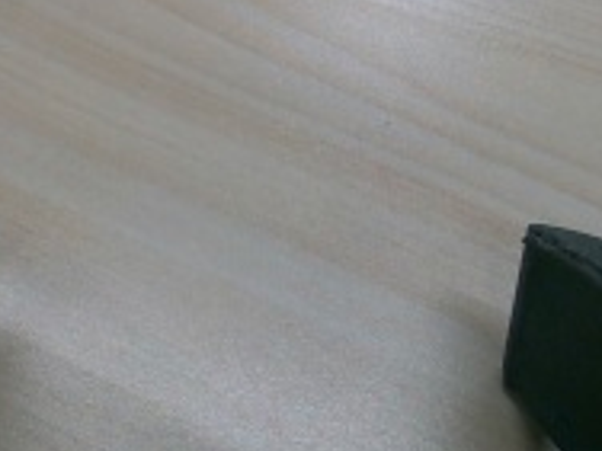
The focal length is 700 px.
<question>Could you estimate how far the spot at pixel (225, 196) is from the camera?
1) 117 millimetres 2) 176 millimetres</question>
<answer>1) 117 millimetres</answer>
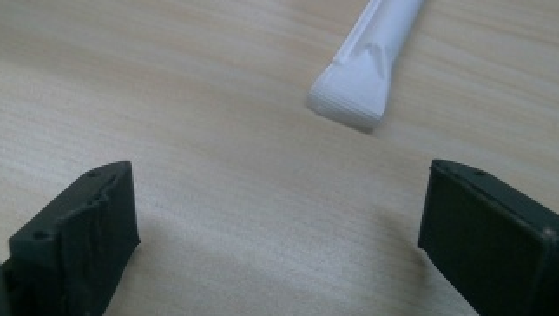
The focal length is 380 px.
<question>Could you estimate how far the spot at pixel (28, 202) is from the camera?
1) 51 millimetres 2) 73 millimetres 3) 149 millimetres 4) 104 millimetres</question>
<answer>4) 104 millimetres</answer>
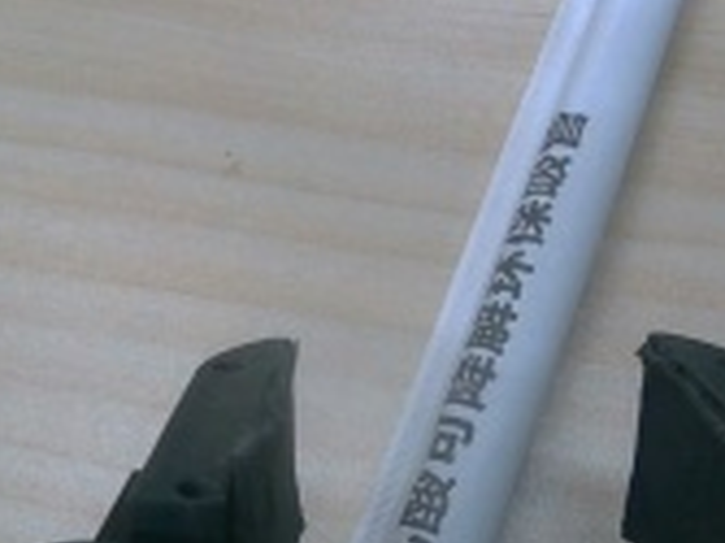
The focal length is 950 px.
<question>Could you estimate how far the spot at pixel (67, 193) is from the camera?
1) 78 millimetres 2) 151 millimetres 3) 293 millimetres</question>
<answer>2) 151 millimetres</answer>
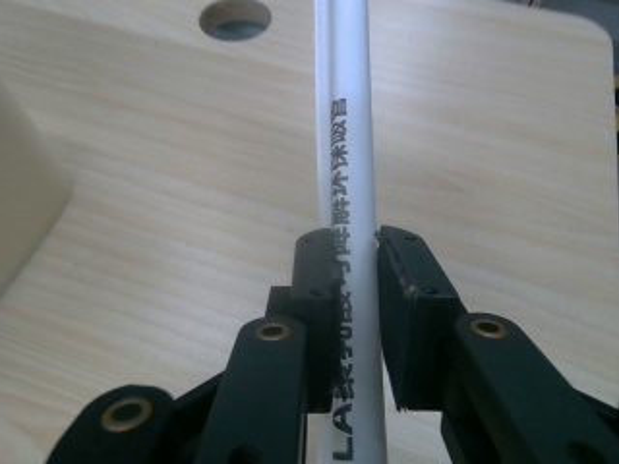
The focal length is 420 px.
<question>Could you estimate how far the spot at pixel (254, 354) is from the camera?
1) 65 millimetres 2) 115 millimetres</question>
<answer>1) 65 millimetres</answer>
